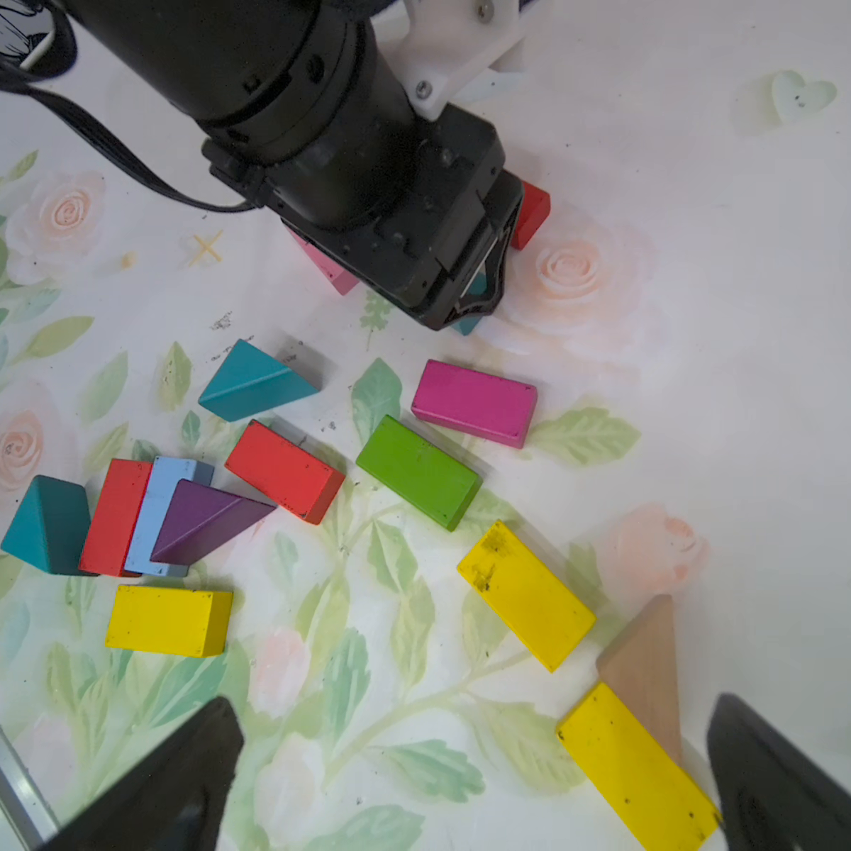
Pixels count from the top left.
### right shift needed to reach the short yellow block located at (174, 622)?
no

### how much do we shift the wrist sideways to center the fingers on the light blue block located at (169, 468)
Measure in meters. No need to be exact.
0.17 meters to the left

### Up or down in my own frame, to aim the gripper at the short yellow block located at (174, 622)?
down

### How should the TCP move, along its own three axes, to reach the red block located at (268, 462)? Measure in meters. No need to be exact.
0.11 meters to the left, 0.03 meters down, 0.16 meters forward

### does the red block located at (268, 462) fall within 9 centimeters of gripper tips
no

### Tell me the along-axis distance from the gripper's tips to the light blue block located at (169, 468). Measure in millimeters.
~168 millimeters

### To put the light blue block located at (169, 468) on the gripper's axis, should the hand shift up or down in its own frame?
down

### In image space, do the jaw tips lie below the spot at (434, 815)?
no

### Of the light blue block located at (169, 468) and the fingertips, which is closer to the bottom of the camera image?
the fingertips

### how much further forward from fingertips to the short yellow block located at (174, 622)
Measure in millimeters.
~116 millimeters

